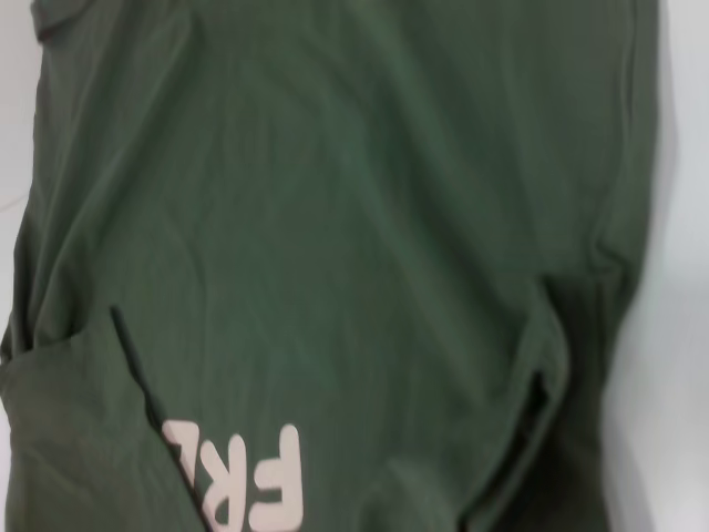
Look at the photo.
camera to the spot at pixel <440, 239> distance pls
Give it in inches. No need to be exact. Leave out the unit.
11

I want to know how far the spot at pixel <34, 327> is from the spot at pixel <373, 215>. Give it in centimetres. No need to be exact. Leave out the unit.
27

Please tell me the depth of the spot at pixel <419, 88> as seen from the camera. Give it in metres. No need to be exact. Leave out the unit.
0.32

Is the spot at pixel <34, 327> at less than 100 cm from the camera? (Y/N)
Y.

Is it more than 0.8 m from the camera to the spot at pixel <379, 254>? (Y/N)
N.

